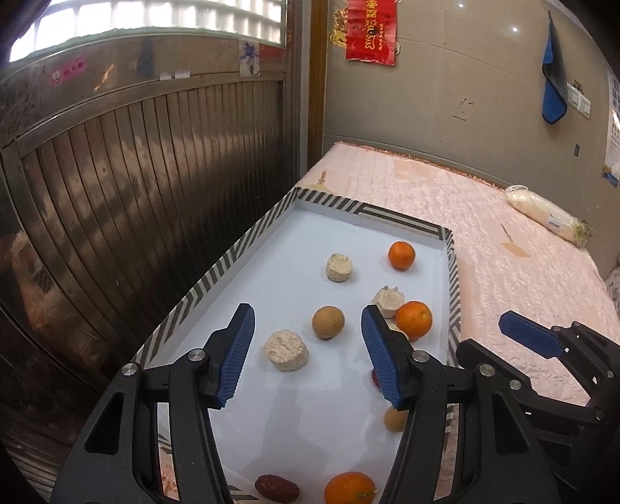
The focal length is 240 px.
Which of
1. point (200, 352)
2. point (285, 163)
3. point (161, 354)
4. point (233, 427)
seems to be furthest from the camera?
point (285, 163)

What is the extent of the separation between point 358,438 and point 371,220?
25.7 centimetres

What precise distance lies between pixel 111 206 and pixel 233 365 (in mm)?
267

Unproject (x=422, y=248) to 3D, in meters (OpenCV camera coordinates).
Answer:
(0.155, -0.006, 0.292)

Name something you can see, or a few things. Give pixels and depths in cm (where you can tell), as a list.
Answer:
- slatted metal door (136, 175): 23.9 cm
- round brown fruit (328, 322): 18.4 cm
- red date (277, 487)

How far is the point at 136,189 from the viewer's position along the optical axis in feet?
0.811

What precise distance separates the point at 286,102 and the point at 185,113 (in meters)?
0.367

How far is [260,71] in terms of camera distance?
0.397 m

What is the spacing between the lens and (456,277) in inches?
8.18

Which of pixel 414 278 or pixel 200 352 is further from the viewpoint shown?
pixel 414 278

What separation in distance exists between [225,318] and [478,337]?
0.839ft

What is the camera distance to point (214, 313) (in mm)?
208

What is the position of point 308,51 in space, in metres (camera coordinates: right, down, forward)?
(0.006, -0.594, 0.518)

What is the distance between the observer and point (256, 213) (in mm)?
599

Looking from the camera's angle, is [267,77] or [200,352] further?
[267,77]

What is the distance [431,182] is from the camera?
1.549 ft

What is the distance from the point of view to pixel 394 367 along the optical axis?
72 millimetres

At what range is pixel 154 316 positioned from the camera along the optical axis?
12.80 inches
